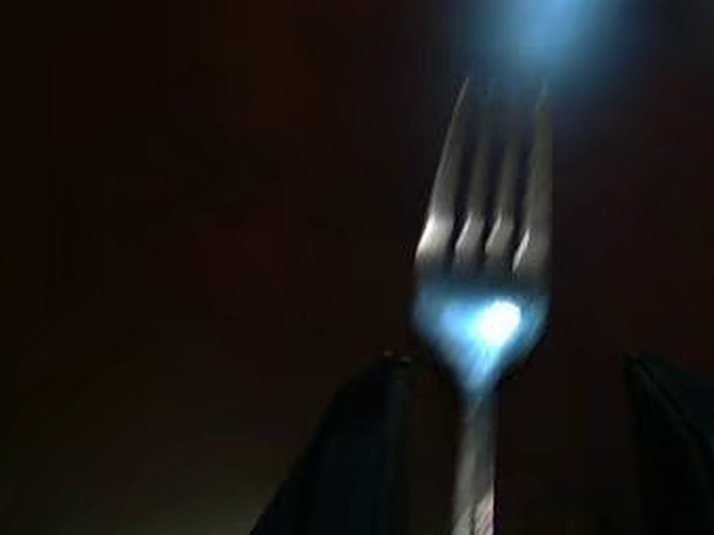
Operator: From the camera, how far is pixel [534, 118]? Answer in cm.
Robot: 16.7 centimeters
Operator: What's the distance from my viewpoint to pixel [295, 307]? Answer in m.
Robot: 0.142 meters
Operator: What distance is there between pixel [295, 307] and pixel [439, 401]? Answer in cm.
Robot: 3.1 centimeters
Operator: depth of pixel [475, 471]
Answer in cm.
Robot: 11.7 centimeters
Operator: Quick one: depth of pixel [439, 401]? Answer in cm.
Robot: 12.4 centimeters
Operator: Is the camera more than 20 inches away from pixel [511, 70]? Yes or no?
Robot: No
